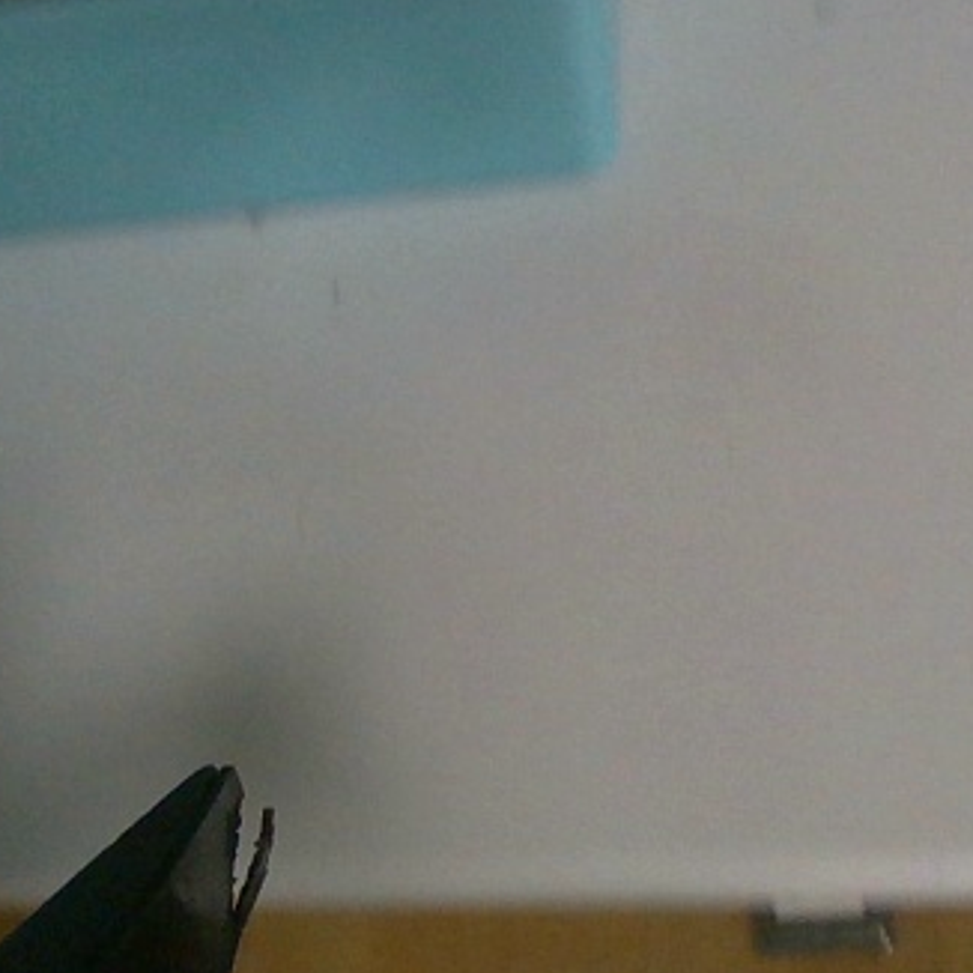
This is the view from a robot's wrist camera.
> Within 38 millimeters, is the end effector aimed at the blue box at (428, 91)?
No
